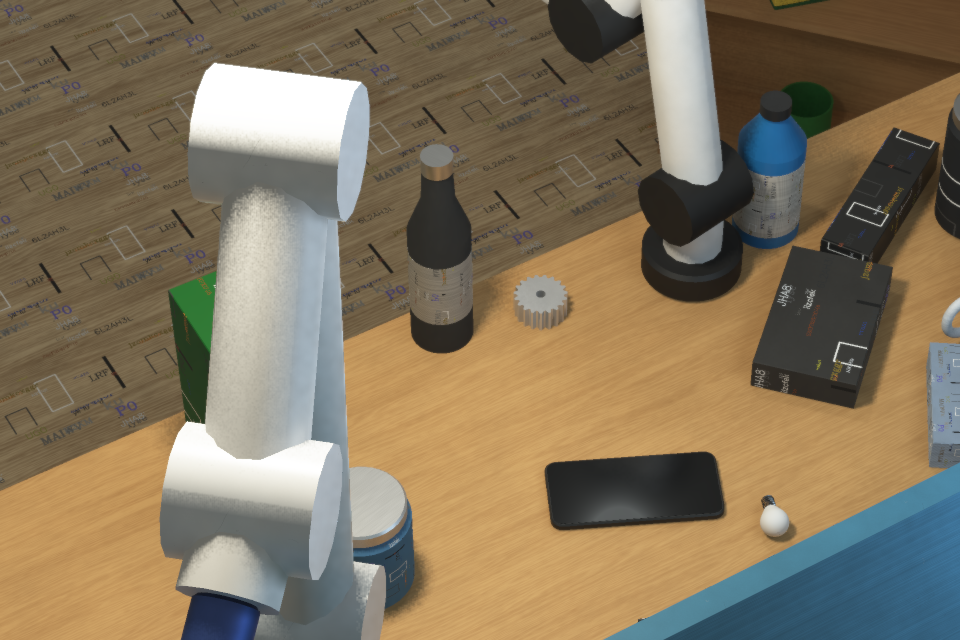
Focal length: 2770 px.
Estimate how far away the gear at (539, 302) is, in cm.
266.5
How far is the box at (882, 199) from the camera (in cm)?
272.3
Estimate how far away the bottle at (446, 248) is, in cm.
255.4
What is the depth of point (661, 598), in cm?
243.4
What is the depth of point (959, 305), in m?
2.583
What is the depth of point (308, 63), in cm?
428.5
